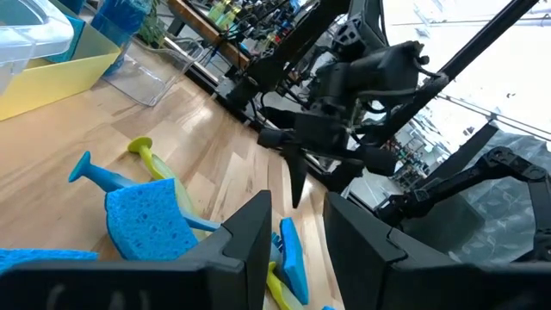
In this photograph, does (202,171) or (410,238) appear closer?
(410,238)

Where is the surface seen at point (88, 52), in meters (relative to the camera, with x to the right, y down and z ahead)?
(-0.280, -0.154, 0.407)

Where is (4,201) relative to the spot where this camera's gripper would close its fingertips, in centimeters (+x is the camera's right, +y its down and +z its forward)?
(-20.3, 1.3, 8.5)

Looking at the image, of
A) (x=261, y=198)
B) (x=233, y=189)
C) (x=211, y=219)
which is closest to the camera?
(x=261, y=198)

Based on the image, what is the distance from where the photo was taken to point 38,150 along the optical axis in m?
0.240

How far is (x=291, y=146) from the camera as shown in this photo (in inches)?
14.90

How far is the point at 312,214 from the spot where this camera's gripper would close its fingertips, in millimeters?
512

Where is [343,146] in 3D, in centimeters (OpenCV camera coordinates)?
(8.3, -1.3, 35.4)

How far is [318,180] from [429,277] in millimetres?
817

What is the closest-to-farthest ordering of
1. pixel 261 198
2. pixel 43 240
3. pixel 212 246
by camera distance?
1. pixel 212 246
2. pixel 261 198
3. pixel 43 240

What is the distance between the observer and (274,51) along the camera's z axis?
0.656 metres

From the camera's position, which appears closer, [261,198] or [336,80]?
[261,198]

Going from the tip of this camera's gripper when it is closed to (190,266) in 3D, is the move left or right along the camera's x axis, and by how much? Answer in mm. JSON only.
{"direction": "left", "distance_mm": 21}

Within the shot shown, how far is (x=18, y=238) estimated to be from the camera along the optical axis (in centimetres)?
18.6

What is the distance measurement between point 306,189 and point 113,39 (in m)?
0.506

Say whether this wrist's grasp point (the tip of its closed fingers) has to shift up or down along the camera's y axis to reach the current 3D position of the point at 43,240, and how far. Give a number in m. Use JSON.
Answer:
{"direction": "down", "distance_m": 0.040}

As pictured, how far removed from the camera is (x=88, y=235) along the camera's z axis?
21.8cm

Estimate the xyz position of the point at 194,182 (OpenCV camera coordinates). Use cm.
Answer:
(-10.9, 3.4, 36.4)

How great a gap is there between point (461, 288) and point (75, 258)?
0.236 m

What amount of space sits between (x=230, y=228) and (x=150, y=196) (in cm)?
20.5

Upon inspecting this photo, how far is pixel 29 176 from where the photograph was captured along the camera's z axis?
21.9 centimetres

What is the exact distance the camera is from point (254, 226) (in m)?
0.075

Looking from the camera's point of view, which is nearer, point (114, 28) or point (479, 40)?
point (114, 28)

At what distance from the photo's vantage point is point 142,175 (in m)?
0.308

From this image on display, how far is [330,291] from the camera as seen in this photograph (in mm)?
428

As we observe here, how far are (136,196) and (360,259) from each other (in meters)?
0.221

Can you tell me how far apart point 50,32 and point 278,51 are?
0.565 m
